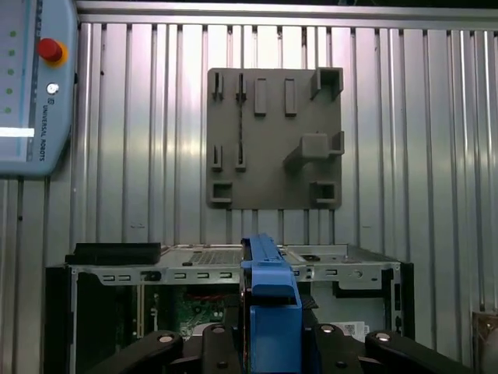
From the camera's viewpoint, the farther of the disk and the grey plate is the grey plate.
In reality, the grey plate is 203 mm wide.
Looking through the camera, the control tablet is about 442 mm away.
